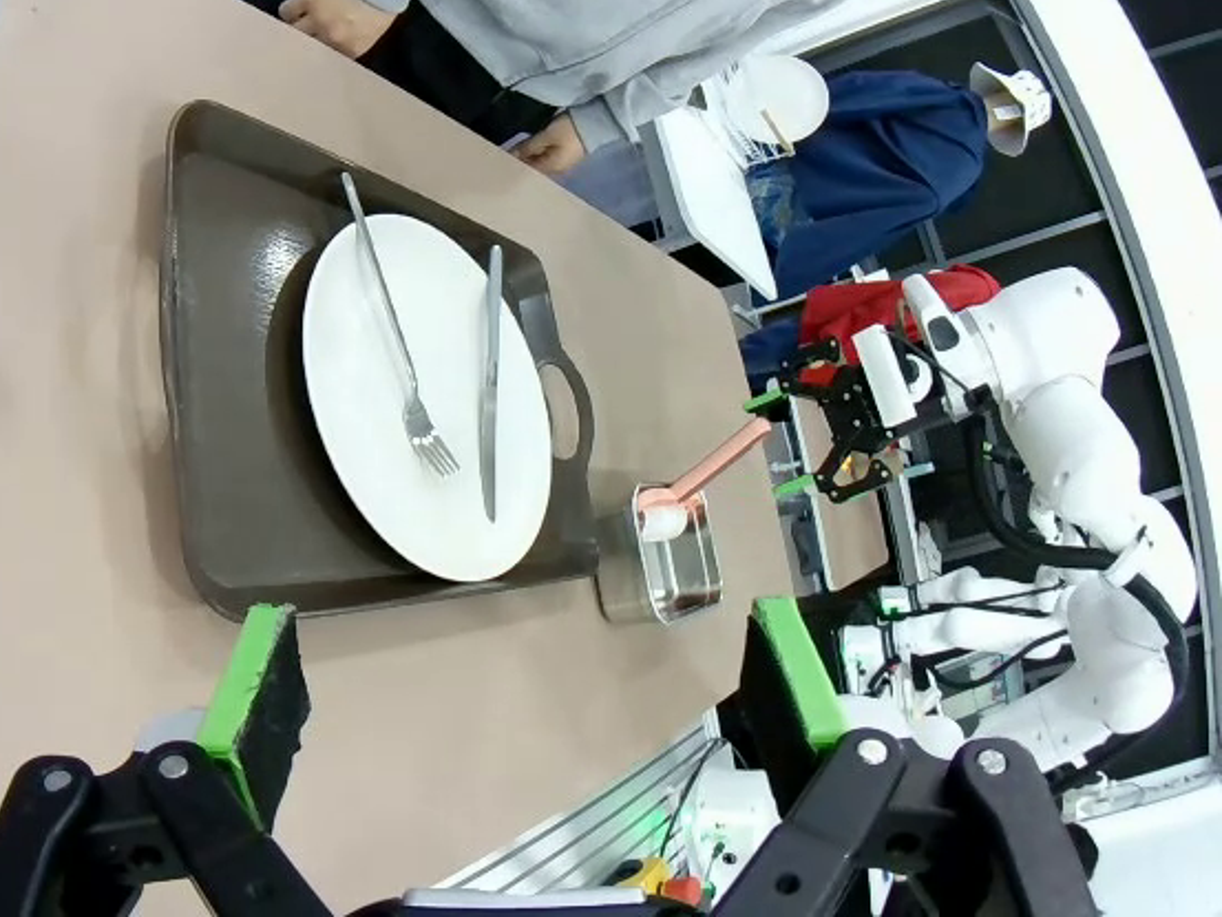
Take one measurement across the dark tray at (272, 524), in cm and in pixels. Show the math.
Physical size ≈ 28.0 cm
Edge pixels: (352, 165), (400, 602)
Size in the image = √((400 - 352)² + (602 - 165)²) = 440 px
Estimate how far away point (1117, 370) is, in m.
3.925
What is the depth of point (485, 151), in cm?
73.3
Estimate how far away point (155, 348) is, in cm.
38.2
